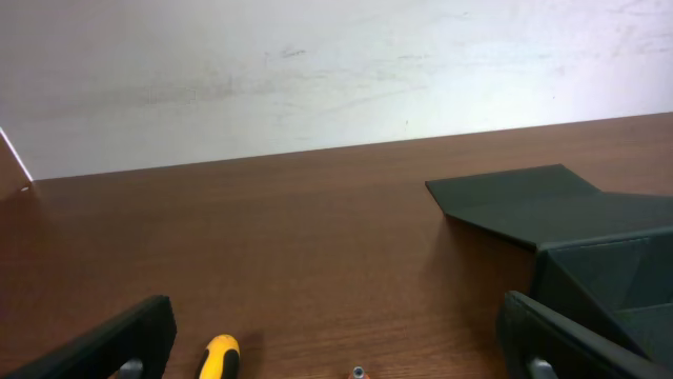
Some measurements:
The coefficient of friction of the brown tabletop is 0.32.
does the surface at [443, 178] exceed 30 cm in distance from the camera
Yes
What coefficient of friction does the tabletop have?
The tabletop's coefficient of friction is 0.32.
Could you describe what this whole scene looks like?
A brown wood-look surface stretches back to a pale, scuffed wall. Two dark gripper fingers reach in from the bottom corners, and a dark box-like object with a flap sits on the right. Parts of a couple of small objects peek in at the bottom edge.
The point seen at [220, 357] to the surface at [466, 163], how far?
44.4 cm
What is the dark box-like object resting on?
It is resting on the brown wood-look surface.
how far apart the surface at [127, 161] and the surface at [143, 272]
33.4 cm
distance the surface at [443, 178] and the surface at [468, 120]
19.5 cm
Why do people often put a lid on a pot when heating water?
A lid traps heat and steam, so the water boils sooner.
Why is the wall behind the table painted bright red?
It isn't red; it's whitish.
